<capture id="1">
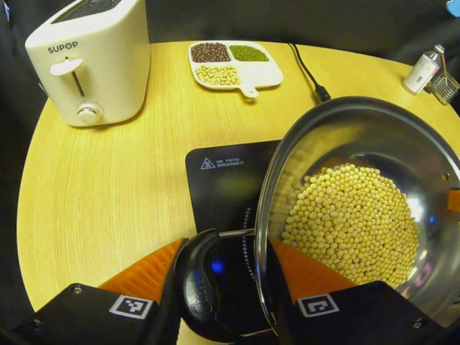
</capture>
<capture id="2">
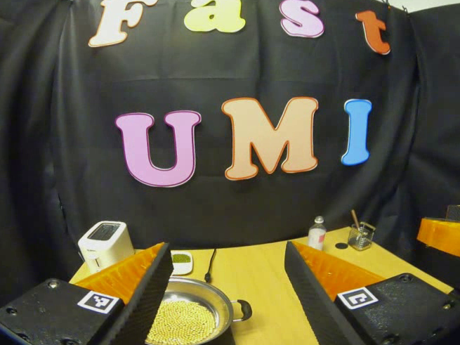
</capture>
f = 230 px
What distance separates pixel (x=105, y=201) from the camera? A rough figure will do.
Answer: 75 cm
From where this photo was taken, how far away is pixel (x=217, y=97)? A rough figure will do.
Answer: 71 cm
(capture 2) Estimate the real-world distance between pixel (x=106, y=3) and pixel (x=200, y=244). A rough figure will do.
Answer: 120 cm
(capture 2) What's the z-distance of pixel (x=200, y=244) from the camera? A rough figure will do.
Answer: 82 cm
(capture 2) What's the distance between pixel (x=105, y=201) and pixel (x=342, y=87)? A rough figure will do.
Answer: 104 cm
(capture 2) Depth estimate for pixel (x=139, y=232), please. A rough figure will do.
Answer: 79 cm
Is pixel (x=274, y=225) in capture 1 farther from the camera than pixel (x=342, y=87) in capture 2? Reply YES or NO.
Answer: NO
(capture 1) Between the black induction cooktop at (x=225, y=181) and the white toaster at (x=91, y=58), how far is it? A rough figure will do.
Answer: 18 cm
